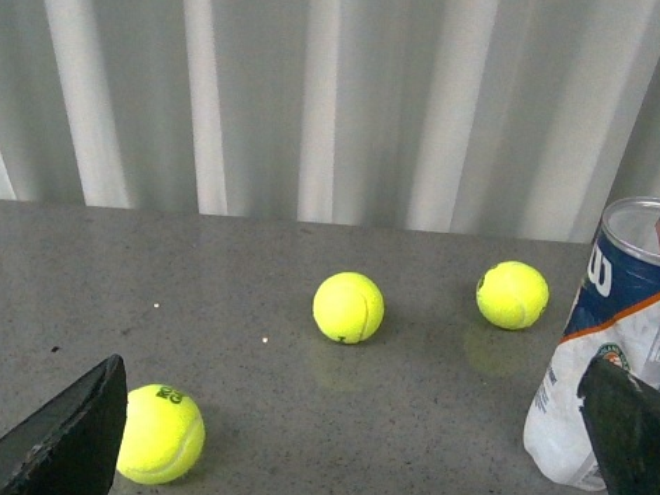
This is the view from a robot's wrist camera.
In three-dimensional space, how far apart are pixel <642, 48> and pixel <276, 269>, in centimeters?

Approx. 46.3cm

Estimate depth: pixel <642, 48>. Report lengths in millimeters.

Approx. 620mm

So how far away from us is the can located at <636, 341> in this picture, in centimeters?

Approx. 32.9cm

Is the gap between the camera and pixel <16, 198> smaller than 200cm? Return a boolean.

True

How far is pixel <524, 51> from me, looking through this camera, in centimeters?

Approx. 64.4cm

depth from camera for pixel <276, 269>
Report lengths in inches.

Approx. 25.3in

